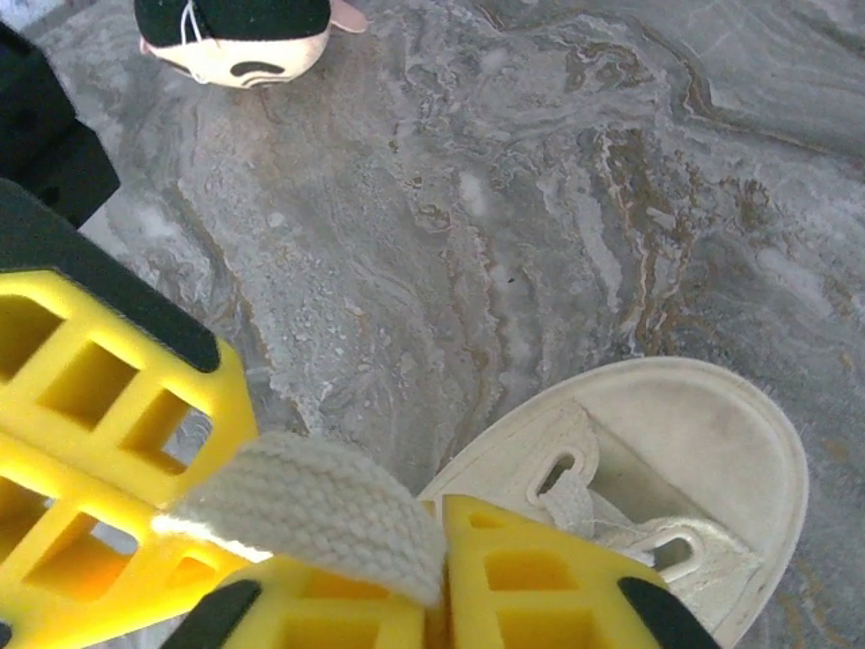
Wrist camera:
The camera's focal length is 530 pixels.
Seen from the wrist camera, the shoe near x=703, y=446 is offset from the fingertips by three inches right.
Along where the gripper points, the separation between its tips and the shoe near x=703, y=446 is two inches.
